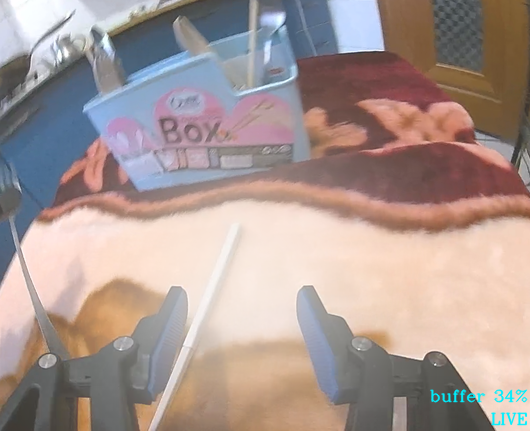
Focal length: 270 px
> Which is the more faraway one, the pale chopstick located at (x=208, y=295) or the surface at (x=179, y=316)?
pale chopstick located at (x=208, y=295)
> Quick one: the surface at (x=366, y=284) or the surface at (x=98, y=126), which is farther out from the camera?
surface at (x=98, y=126)
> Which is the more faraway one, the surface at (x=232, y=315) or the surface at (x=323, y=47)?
surface at (x=323, y=47)
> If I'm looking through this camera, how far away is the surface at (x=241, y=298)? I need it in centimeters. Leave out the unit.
15.0
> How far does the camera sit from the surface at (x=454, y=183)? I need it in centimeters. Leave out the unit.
16.3
